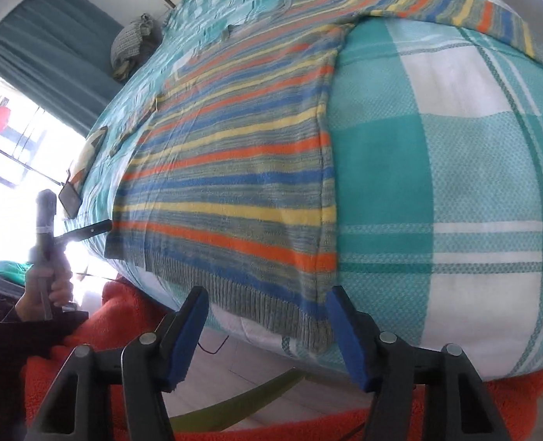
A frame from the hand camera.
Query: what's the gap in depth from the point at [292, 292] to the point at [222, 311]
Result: 5 cm
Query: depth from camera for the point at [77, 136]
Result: 166 cm
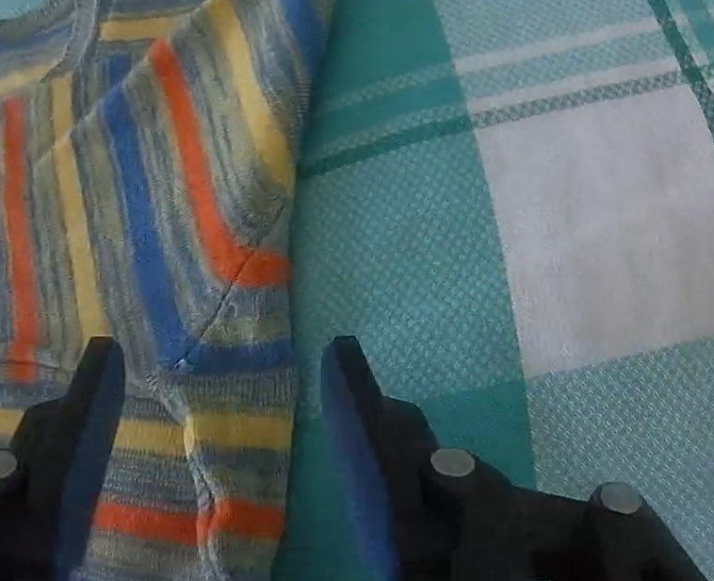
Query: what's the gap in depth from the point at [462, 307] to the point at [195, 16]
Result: 4 cm
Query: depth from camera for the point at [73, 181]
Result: 19 cm
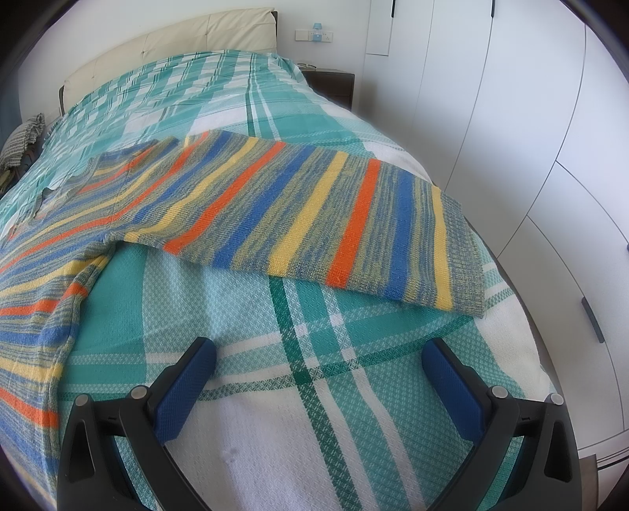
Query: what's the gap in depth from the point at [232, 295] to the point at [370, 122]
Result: 130 cm
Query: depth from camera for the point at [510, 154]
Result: 52 cm
